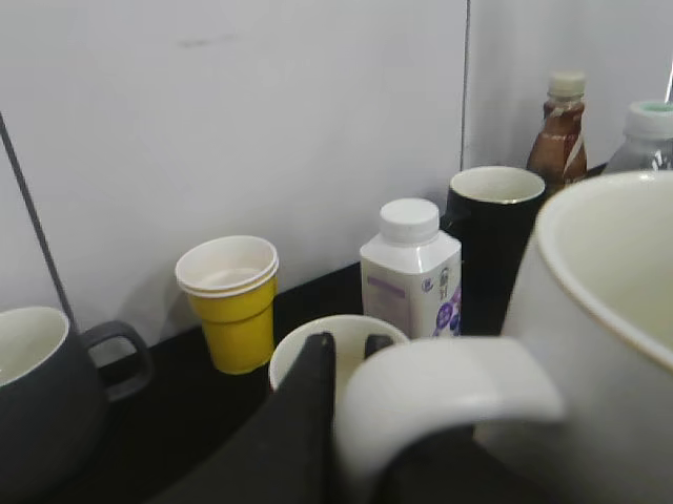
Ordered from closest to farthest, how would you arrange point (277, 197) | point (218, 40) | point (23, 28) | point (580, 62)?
point (23, 28), point (218, 40), point (277, 197), point (580, 62)

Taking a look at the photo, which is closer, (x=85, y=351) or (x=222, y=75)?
(x=85, y=351)

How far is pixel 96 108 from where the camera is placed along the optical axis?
33.5 cm

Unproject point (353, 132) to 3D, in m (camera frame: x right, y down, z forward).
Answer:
(0.015, -0.090, 0.458)

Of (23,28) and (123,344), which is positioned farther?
(123,344)

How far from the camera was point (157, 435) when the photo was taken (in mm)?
325

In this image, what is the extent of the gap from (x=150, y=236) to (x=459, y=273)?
8.78 inches

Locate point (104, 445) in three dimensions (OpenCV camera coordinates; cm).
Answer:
(-14.2, 13.0, 32.0)

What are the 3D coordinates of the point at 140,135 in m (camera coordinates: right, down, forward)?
(-0.134, -0.068, 0.356)

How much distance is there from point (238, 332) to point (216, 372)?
4.2 cm

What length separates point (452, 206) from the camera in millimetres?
445

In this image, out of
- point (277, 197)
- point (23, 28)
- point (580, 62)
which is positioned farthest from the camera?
point (580, 62)

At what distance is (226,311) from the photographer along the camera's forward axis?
1.123 ft

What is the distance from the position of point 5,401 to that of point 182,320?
0.519ft

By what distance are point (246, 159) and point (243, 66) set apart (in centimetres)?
6.9

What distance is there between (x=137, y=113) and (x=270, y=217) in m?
0.13

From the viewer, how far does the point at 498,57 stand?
0.53 m

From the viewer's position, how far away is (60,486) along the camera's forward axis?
0.966 feet

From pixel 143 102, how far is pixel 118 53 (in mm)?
33

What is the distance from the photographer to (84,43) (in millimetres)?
320

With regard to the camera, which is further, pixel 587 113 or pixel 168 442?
pixel 587 113

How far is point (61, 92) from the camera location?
0.32 meters

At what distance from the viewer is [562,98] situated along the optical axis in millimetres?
509
